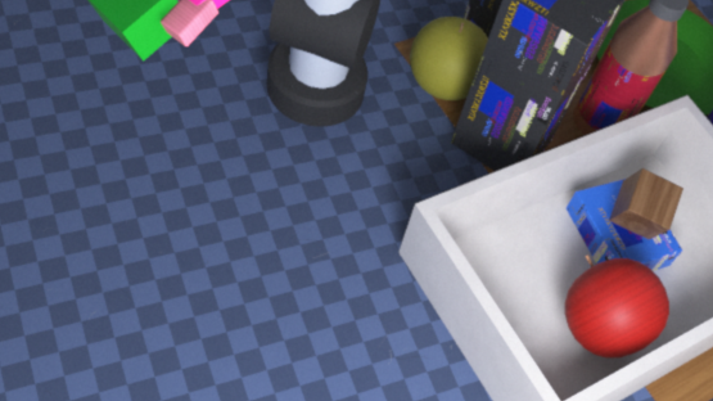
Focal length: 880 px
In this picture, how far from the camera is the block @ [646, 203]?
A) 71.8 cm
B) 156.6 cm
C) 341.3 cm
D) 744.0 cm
A)
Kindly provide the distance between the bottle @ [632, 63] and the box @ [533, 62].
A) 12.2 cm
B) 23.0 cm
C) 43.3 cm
A)
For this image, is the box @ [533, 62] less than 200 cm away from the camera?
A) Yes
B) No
A)
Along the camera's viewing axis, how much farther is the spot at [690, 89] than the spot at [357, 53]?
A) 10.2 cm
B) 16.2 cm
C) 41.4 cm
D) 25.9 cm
B)
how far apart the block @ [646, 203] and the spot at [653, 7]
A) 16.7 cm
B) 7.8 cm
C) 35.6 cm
A)
